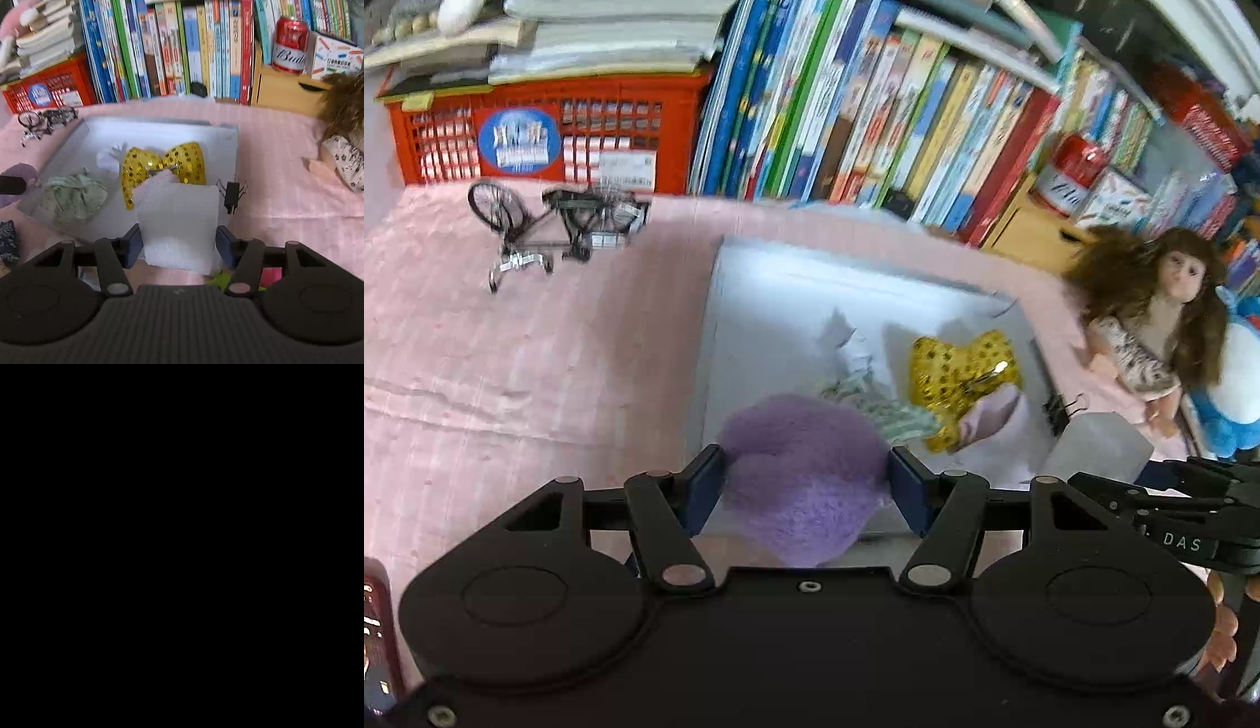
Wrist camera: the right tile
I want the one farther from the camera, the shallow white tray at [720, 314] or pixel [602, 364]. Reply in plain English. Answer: From the camera's viewpoint, the farther of the shallow white tray at [720, 314] and pixel [602, 364] is the shallow white tray at [720, 314].
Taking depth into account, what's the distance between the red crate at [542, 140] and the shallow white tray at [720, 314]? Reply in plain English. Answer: In the real scene, the red crate at [542, 140] and the shallow white tray at [720, 314] are separated by 10.5 in, point to point.
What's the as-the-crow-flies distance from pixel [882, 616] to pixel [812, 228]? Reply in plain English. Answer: The distance of pixel [882, 616] from pixel [812, 228] is about 16.2 in.
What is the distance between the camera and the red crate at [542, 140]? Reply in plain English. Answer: The red crate at [542, 140] appears at a camera distance of 12.3 in.
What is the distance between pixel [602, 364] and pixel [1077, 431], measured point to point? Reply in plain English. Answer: The estimated distance from pixel [1077, 431] to pixel [602, 364] is 12.4 in.
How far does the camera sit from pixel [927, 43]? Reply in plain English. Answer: Measured from the camera, pixel [927, 43] is 12.6 in away.
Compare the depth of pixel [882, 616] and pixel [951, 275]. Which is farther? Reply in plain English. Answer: Of pixel [882, 616] and pixel [951, 275], the one with the larger depth is pixel [951, 275].
